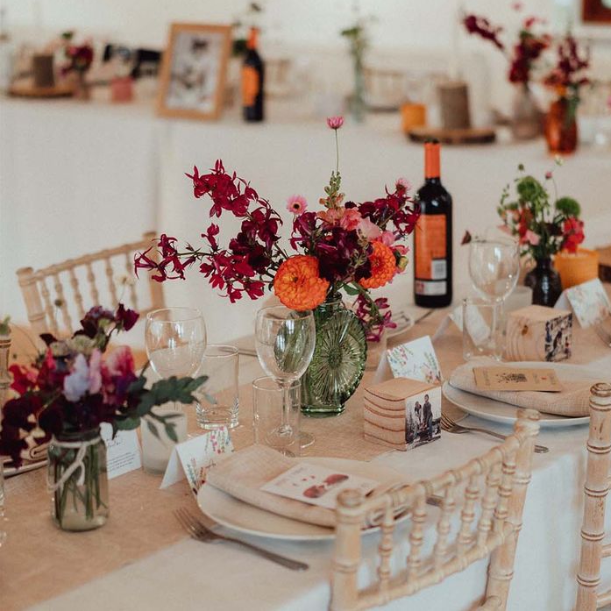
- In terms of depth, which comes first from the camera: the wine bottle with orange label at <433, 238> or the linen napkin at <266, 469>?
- The linen napkin.
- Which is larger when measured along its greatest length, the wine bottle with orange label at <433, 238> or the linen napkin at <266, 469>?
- The wine bottle with orange label.
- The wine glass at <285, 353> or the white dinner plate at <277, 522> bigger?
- The white dinner plate.
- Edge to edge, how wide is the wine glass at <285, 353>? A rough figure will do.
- About 7 cm.
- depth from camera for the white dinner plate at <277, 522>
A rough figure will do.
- About 201 cm.
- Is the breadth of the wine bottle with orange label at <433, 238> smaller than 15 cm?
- Yes.
